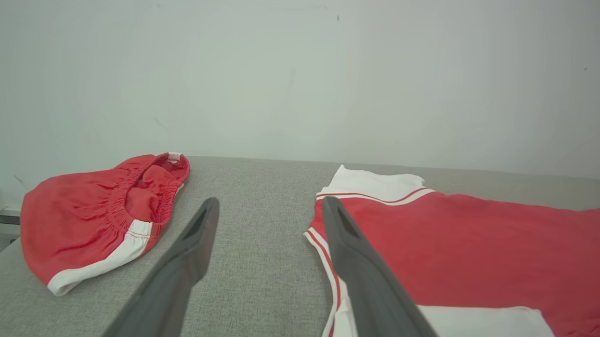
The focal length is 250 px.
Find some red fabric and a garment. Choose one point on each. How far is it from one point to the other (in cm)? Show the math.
Red fabric: at (476, 252), depth ≈ 25.0 cm
Garment: at (94, 214), depth ≈ 27.7 cm
Difference in the image plane ≈ 40.9 cm
Depth difference = 27.7 - 25.0 = 2.7 cm
Total distance = sqrt(difference in the image plane^2 + depth difference^2) = sqrt(40.9^2 + 2.7^2) = 41.0 cm
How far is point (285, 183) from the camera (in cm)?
37.7
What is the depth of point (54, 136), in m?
0.65
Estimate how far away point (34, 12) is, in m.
0.51
